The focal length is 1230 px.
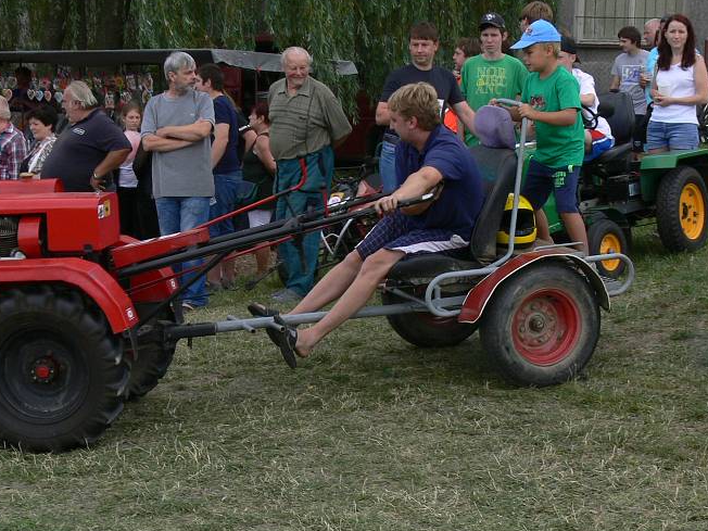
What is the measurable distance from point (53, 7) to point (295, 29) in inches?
133

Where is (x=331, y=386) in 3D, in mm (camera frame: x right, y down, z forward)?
(-118, 639, 6537)

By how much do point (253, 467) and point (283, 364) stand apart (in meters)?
1.89

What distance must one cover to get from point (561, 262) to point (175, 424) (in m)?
2.13

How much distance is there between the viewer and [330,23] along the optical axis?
12722 mm

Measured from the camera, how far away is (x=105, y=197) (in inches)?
226

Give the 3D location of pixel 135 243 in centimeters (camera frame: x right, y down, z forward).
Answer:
(-105, -10, 593)

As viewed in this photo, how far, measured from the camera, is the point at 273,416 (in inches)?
234

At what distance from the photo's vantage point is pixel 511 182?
6.43 meters

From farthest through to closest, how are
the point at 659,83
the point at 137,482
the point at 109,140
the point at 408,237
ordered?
1. the point at 659,83
2. the point at 109,140
3. the point at 408,237
4. the point at 137,482

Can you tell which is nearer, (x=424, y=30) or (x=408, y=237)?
(x=408, y=237)

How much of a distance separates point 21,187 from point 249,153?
4.97 meters

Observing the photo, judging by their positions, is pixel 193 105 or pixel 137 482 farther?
pixel 193 105

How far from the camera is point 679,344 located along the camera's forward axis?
7118mm

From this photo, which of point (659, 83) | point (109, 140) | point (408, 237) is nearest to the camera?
point (408, 237)

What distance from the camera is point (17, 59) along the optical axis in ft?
39.1

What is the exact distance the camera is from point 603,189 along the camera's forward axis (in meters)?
9.30

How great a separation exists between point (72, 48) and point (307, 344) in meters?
9.93

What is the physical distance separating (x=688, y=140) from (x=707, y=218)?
65 centimetres

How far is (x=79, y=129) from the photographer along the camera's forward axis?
8.26 metres

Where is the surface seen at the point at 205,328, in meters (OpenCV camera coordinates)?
(-0.70, 0.30, 5.80)

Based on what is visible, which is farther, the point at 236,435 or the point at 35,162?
the point at 35,162

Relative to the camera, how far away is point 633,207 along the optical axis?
30.8ft
